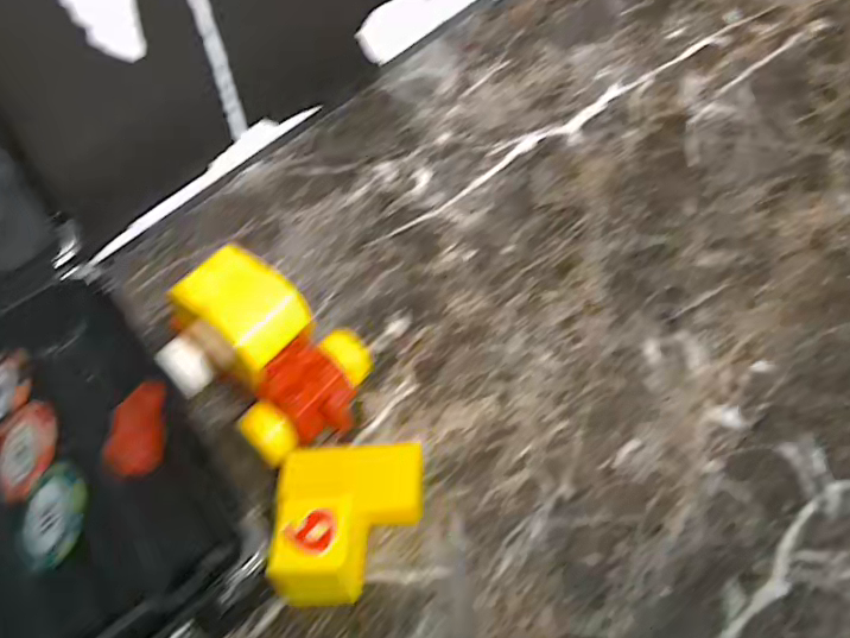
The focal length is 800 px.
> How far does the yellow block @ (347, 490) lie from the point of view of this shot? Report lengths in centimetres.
about 33.3 centimetres
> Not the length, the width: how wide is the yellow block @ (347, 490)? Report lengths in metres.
about 0.057 metres
